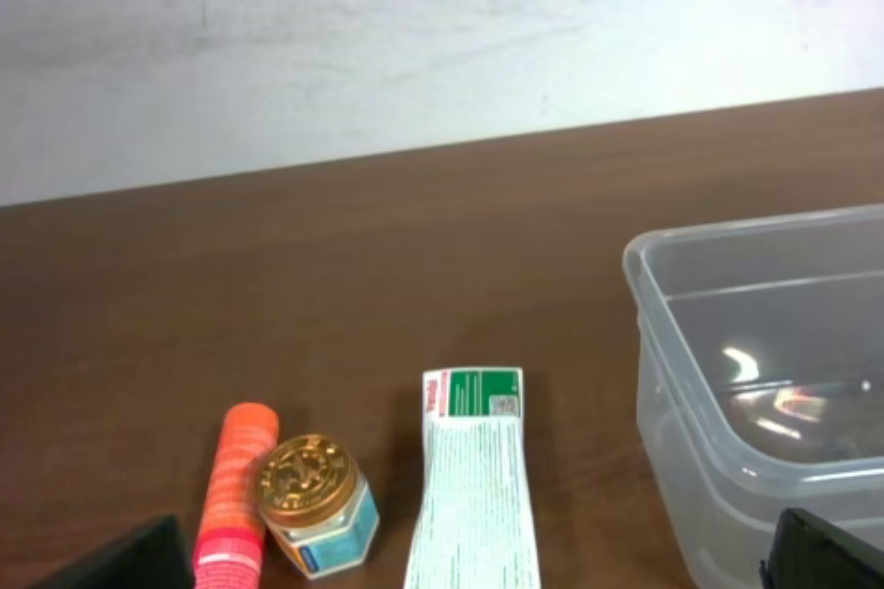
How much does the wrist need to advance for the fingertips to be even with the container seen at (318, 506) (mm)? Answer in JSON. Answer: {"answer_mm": 107}
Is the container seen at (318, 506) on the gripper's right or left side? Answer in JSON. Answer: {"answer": "left"}
